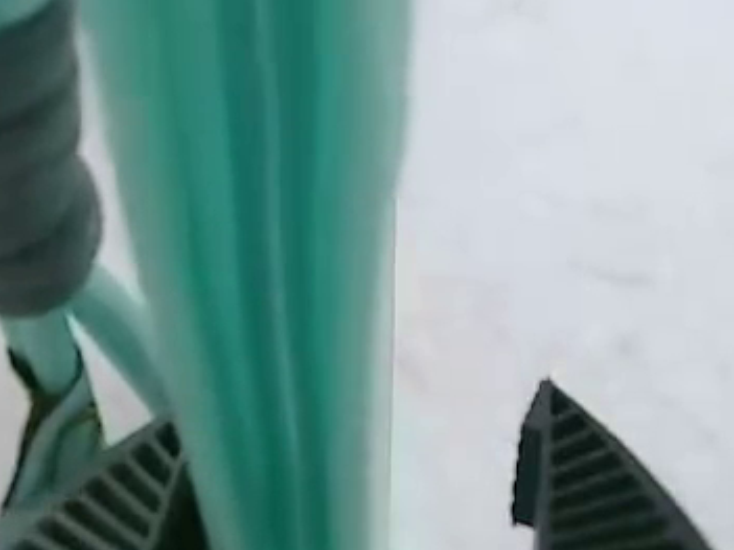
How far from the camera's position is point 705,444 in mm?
249

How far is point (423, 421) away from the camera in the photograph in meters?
0.26

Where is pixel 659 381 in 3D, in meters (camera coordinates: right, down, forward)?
(0.078, 0.028, 0.262)

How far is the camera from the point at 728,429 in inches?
9.88

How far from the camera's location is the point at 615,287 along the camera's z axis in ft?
0.94

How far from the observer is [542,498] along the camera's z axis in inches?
4.11

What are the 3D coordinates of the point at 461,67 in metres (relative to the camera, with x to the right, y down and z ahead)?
(0.036, -0.080, 0.365)

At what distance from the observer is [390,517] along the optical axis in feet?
0.80

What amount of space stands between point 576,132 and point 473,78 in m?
0.05

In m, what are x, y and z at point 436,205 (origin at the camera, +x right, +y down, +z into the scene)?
(0.023, -0.023, 0.317)

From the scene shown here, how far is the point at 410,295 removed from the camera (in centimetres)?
29.2

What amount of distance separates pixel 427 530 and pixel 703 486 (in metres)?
0.07

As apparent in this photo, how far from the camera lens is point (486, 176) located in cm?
32.4

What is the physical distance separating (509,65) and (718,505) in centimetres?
18.6

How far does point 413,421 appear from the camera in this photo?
263 millimetres
